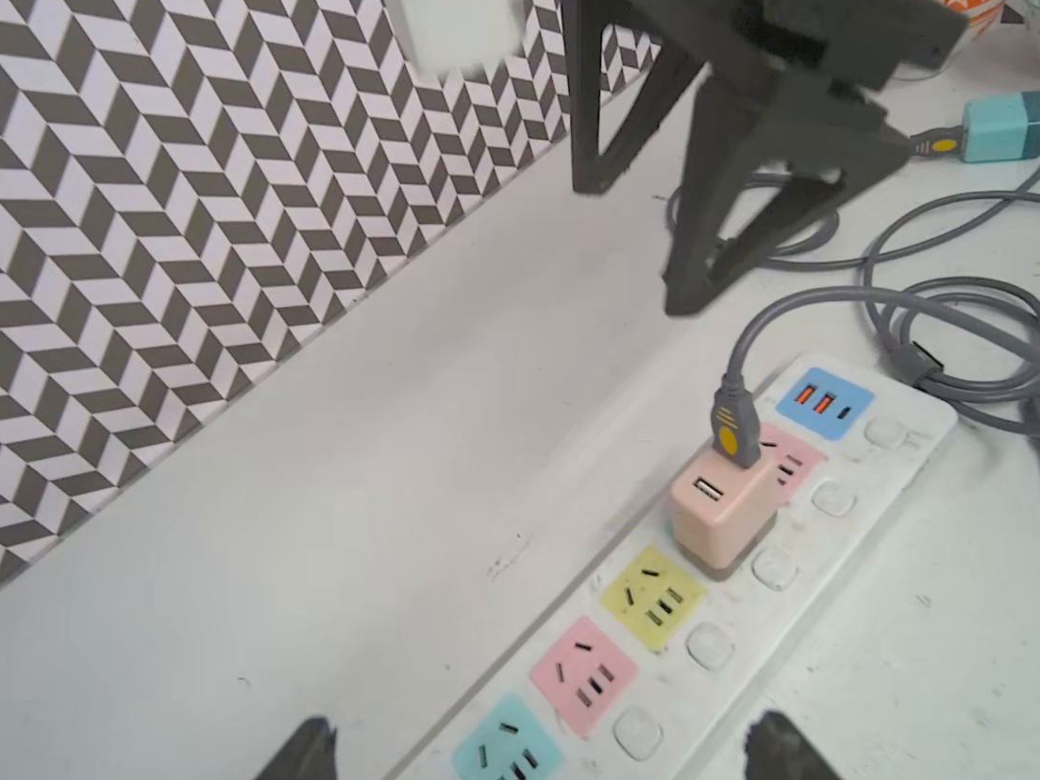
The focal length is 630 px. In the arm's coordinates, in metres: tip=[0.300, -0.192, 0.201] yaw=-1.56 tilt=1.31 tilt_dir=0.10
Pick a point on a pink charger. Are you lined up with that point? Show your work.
Pink charger: at (718, 517)
Spot straight below the gripper: below the picture
Offset right in the picture ≈ 0.044 m
Offset up in the picture ≈ 0.119 m
Picture right, in the arm's axes = (cos(yaw), sin(yaw)) = (cos(-1.56), sin(-1.56)) = (0.011, -1.000)
Picture up, in the arm's axes = (-sin(yaw), cos(yaw)) = (1.000, 0.011)
Move = offset right * picture right + offset up * picture up = 0.044 * (0.011, -1.000) + 0.119 * (1.000, 0.011) = (0.119, -0.043) m
Target = tip + move = (0.300, -0.192) + (0.119, -0.043) = (0.419, -0.235) m
Distance to move = sqrt(0.119^2 + (-0.043)^2) = 0.127 m
Lined up (within 0.02 m)? 0.127 >= 0.02, so no
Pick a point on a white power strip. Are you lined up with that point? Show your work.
White power strip: at (679, 696)
Spot straight below the gripper: below the picture
Offset right in the picture ≈ 0.014 m
Offset up in the picture ≈ 0.073 m
Picture right, in the arm's axes = (cos(yaw), sin(yaw)) = (cos(-1.56), sin(-1.56)) = (0.011, -1.000)
Picture up, in the arm's axes = (-sin(yaw), cos(yaw)) = (1.000, 0.011)
Move = offset right * picture right + offset up * picture up = 0.014 * (0.011, -1.000) + 0.073 * (1.000, 0.011) = (0.073, -0.013) m
Target = tip + move = (0.300, -0.192) + (0.073, -0.013) = (0.373, -0.205) m
Distance to move = sqrt(0.073^2 + (-0.013)^2) = 0.074 m
Lined up (within 0.02 m)? 0.074 >= 0.02, so no
